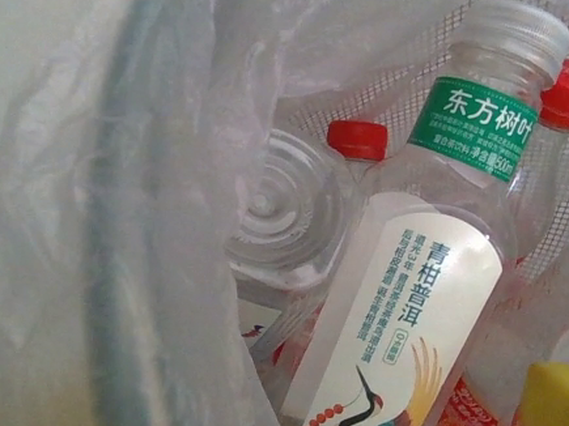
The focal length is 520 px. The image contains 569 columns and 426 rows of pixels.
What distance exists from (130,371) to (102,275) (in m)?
0.011

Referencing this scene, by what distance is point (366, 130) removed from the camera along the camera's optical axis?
8.74 inches

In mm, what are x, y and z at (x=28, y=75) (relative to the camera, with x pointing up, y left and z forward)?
(95, 176, 362)

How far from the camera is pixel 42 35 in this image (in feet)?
1.237

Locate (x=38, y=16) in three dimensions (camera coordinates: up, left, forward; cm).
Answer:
(14.4, 17.9, 38.2)

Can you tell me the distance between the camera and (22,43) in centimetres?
36.9

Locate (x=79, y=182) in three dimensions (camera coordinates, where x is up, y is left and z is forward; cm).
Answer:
(0.4, 2.4, 6.2)

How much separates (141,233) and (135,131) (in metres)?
0.013

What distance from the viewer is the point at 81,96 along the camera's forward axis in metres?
0.066

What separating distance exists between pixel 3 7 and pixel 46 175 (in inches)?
15.10

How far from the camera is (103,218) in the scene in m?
0.060

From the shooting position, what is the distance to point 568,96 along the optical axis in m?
0.174

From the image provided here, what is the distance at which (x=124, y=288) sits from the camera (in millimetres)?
59

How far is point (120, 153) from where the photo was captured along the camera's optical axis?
0.064 metres

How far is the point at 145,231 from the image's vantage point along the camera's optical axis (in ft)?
0.208
